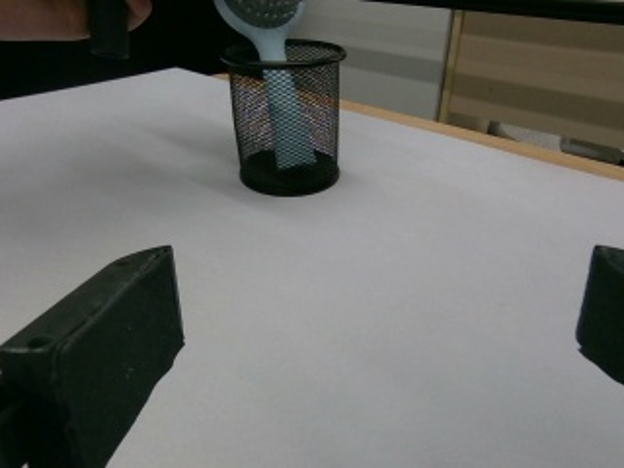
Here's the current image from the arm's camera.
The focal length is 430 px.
distance from camera to pixel column 242, row 176?
~0.344 meters
distance from camera to the cup at column 289, row 147?
~0.311 meters
distance from camera to the brush handle at column 283, row 96?
~0.291 meters
distance from camera to pixel column 527, row 201?
~0.321 meters
distance from camera to pixel column 342, row 231?
~0.288 meters
distance from camera to pixel column 439, row 86?
~1.424 meters
